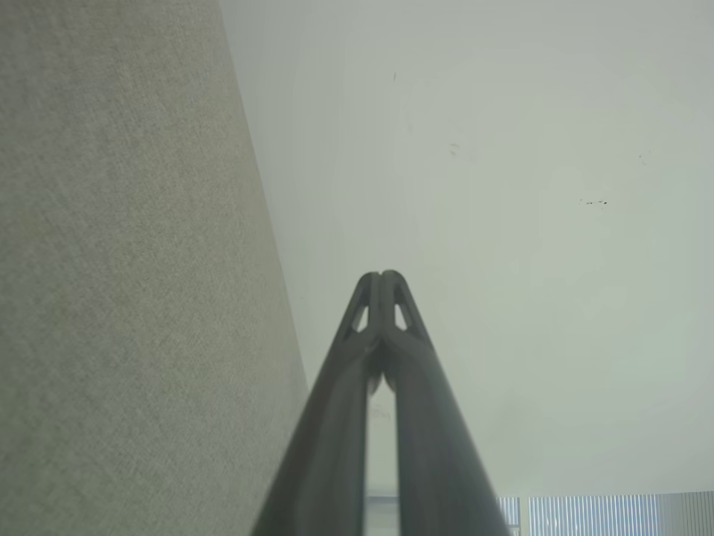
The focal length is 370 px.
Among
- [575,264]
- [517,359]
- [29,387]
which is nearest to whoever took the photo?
[29,387]

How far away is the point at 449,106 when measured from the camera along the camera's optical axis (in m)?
0.515

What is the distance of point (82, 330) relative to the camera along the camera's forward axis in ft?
0.559

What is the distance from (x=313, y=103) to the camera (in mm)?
536

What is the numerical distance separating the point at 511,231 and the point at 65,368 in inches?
23.98

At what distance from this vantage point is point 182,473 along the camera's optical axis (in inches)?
9.45

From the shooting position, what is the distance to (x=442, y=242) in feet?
2.106

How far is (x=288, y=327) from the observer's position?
17.33 inches

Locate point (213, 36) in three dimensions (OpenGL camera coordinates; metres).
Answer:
(-0.109, 0.175, -0.280)

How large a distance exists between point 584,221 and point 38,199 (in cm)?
68.4

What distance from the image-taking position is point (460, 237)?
2.078 feet

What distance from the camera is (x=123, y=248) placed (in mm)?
192

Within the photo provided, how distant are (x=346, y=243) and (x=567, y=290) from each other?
0.438 m

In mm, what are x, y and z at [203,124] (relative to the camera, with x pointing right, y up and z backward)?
(-107, 100, -264)

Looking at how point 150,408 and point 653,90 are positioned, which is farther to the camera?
point 653,90

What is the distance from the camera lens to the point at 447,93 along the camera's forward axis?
1.657 ft

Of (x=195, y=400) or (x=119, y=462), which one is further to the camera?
(x=195, y=400)

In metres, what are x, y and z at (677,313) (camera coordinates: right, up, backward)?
(0.664, -0.097, -0.678)

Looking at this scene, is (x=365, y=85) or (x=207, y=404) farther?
(x=365, y=85)

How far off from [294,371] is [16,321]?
343 millimetres

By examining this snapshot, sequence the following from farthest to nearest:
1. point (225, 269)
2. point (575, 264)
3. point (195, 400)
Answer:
point (575, 264)
point (225, 269)
point (195, 400)

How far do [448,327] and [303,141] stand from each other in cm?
46.2
